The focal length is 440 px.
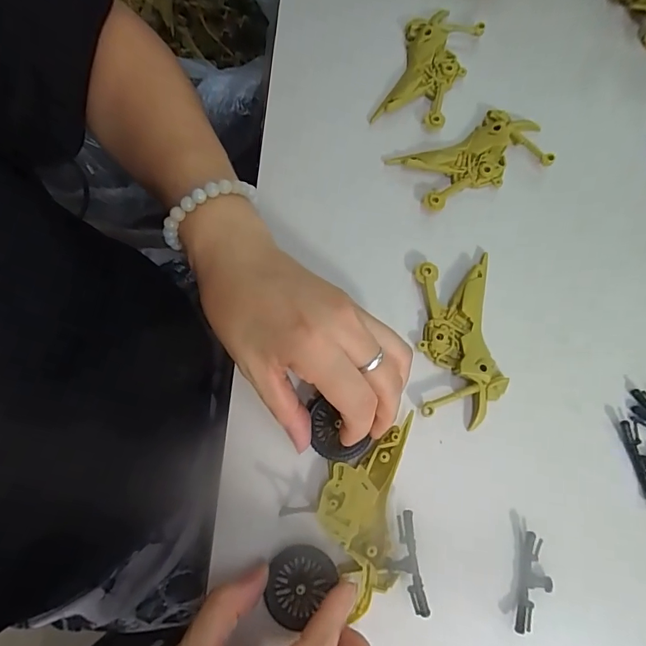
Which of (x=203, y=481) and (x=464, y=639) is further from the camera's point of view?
(x=203, y=481)

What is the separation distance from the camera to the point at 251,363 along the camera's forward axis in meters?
0.215

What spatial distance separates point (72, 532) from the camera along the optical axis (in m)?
0.384

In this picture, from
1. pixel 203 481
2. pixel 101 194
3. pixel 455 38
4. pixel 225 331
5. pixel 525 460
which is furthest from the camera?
pixel 101 194

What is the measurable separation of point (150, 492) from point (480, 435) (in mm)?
312

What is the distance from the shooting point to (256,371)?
21.9 centimetres

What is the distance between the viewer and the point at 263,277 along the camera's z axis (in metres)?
0.208

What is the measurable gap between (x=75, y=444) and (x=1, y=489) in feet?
0.201

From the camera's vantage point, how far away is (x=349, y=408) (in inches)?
7.73

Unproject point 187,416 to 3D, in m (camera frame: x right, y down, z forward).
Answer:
(-0.133, 0.092, 0.435)

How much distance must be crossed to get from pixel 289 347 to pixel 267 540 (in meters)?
0.117

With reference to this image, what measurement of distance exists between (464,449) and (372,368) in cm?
9.1

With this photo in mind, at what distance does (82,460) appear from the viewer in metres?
0.406

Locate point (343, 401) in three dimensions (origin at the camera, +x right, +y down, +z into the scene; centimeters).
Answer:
(0.9, 3.5, 19.6)

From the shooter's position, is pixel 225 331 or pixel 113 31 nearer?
pixel 225 331

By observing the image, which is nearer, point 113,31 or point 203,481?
point 113,31

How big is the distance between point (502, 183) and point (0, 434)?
450 millimetres

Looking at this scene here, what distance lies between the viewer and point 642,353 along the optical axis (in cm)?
26.7

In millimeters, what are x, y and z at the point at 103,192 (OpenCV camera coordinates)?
(-255, -152, 516)

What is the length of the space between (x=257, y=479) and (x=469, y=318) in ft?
0.509

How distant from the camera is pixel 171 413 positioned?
0.432 metres

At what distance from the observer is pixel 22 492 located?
38.2 centimetres

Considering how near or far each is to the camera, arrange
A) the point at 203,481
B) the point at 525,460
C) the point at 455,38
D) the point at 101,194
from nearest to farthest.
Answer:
the point at 525,460 → the point at 455,38 → the point at 203,481 → the point at 101,194
